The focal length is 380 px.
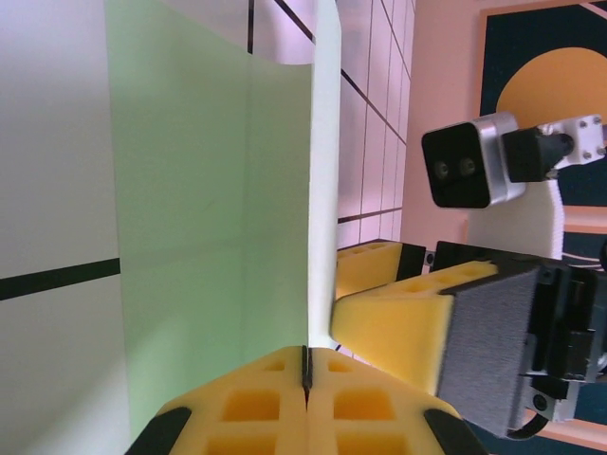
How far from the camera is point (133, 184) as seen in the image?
0.308ft

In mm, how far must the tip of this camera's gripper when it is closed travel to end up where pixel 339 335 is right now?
38

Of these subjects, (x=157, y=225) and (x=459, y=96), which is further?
(x=459, y=96)

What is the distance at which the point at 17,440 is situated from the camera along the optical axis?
0.07 metres

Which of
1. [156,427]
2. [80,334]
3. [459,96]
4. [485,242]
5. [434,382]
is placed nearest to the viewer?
[156,427]

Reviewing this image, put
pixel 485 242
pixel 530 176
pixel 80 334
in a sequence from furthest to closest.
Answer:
pixel 485 242
pixel 530 176
pixel 80 334

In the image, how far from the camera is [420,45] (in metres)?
0.64

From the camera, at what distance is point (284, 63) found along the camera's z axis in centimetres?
16.7

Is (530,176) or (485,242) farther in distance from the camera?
(485,242)

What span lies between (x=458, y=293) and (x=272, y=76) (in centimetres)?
11.3

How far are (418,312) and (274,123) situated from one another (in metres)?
0.10

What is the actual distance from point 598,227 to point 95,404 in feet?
2.32

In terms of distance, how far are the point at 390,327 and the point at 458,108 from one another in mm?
605

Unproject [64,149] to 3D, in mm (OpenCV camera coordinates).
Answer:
(-49, -16, 76)

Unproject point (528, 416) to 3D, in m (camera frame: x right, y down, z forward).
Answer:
(0.092, 0.075, 0.150)

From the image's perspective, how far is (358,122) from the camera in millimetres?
300

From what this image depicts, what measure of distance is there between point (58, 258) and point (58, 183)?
0.051 feet

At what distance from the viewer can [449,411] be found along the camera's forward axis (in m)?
0.06

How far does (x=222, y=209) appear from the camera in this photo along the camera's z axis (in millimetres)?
131

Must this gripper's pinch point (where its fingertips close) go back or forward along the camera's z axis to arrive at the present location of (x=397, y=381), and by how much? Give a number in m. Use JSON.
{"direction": "back", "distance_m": 0.020}

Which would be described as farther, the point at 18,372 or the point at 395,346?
the point at 395,346

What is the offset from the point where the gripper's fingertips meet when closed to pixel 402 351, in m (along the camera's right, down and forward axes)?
(0.031, 0.005, 0.026)

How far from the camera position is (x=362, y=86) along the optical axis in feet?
1.00

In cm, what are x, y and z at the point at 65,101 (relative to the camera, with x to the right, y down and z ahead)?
(-4.8, -2.6, 7.6)

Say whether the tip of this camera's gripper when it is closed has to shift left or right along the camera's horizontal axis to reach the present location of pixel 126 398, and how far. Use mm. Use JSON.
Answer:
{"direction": "left", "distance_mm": 47}

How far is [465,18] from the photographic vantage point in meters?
0.62

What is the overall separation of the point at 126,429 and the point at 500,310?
11.9 cm
